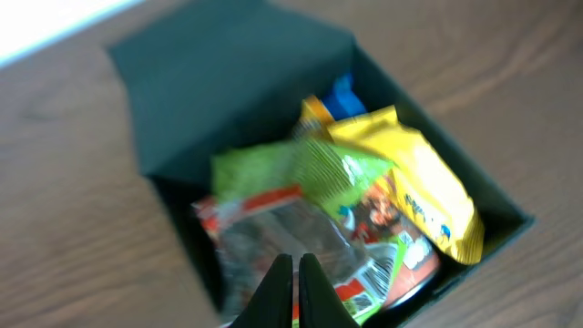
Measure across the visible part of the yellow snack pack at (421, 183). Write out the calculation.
Real size ≈ 11.9 cm
Edge pixels: (358, 117), (482, 247)
Apparent size = √((482 − 358)² + (247 − 117)²) = 180 px
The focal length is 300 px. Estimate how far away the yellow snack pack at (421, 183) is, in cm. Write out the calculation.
Depth = focal length × real size ÷ apparent size = 300 × 11.9 ÷ 180 = 19.8 cm
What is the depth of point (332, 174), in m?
0.184
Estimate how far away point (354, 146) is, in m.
0.206
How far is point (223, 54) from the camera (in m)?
0.291
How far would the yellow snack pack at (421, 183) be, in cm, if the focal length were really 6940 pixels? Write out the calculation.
Depth = focal length × real size ÷ apparent size = 6940 × 11.9 ÷ 180 = 458.8 cm
